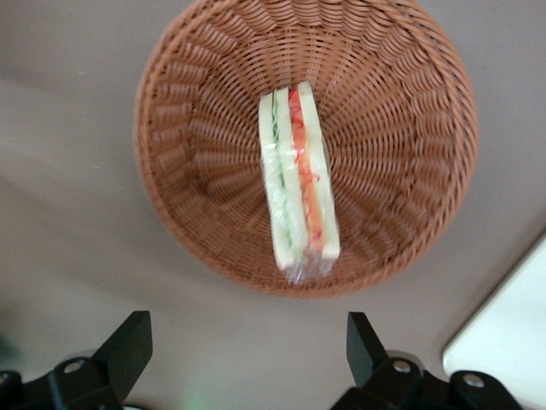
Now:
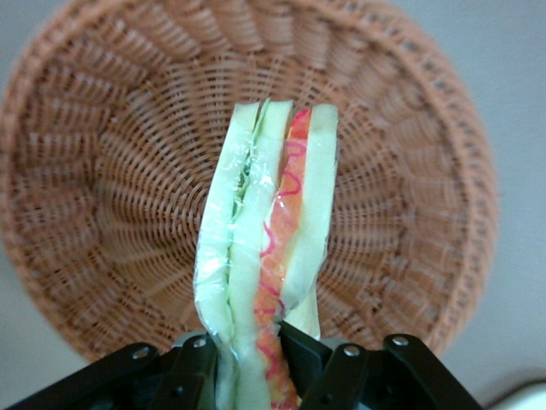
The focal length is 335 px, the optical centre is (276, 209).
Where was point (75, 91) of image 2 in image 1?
[171, 98]
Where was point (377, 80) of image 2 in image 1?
[358, 19]
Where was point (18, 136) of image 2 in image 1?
[149, 136]
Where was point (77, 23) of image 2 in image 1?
[167, 54]
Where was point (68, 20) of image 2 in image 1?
[161, 54]
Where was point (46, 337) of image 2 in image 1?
[189, 280]
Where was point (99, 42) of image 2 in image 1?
[179, 60]
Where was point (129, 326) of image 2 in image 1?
[243, 249]
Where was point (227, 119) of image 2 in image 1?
[267, 83]
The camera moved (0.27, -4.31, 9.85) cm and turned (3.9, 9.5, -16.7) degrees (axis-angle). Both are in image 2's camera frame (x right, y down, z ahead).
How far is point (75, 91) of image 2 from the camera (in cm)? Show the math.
Match in image 1: (171, 98)
Lens distortion: small
With the camera's turn undone = (171, 98) rotated by (-3.9, -9.5, 16.7) degrees = (146, 82)
Disparity in x = 146 - 75 = 71 px
Pixels from centre = 146 - 276 = -130 px
Depth = (focal length * move right - pixels from centre * move ahead) / disparity = (335 * 0.27 - (-130) * 9.85) / 71 = (90.45 - (-1280.5)) / 71 = 1370.95 / 71 = 19.3 cm
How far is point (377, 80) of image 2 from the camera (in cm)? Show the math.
Match in image 1: (358, 19)
Lens distortion: small
With the camera's turn undone = (358, 19) rotated by (-3.9, -9.5, 16.7) degrees = (344, 75)
Disparity in x = 344 - 377 = -33 px
Pixels from centre = 344 - 276 = 68 px
Depth = (focal length * move right - pixels from centre * move ahead) / disparity = (335 * 0.27 - 68 * 9.85) / (-33) = (90.45 - 669.8) / (-33) = -579.35 / (-33) = 17.6 cm
